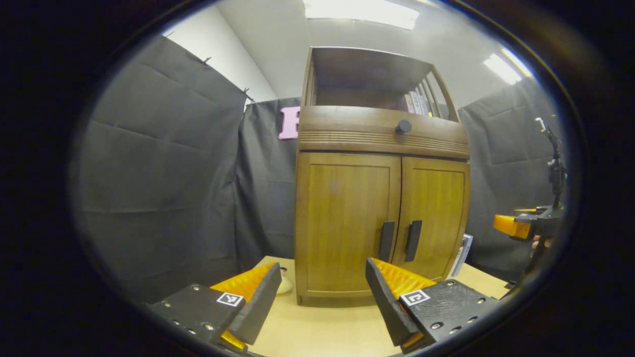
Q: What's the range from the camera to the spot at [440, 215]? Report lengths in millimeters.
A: 369 millimeters.
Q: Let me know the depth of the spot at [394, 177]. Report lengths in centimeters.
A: 39.4 centimeters.
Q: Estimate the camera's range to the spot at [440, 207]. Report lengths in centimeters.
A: 37.1 centimeters.
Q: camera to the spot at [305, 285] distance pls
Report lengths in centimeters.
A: 38.4 centimeters.
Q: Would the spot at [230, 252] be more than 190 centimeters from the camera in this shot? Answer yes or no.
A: No.
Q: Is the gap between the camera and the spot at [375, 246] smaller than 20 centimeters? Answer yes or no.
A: No.
